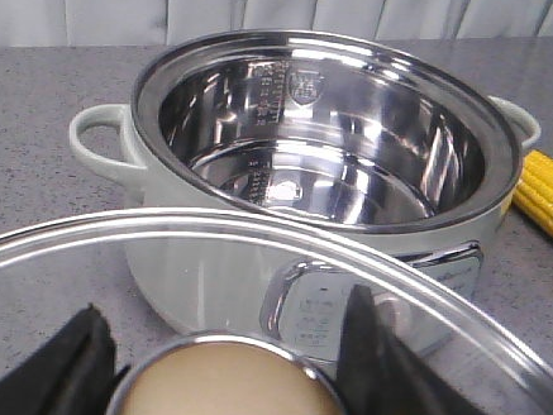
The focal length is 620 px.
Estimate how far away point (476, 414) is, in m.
0.085
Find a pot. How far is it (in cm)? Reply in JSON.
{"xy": [337, 133], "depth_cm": 48.6}
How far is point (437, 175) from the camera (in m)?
0.430
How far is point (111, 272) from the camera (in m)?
0.437
